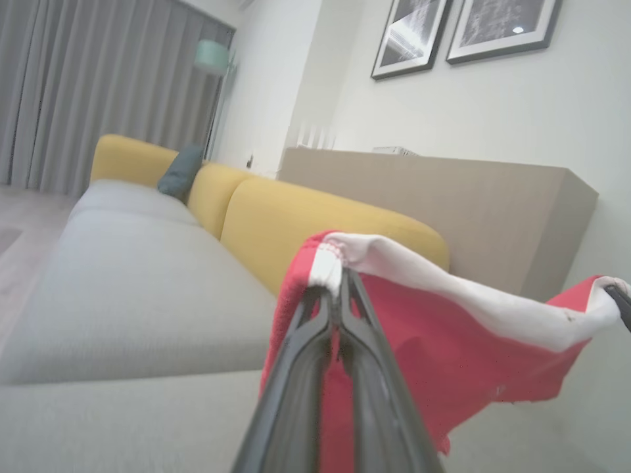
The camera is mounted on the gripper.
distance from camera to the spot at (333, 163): 1.52 m
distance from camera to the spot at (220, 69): 3.03 m
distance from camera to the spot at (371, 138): 1.74 m
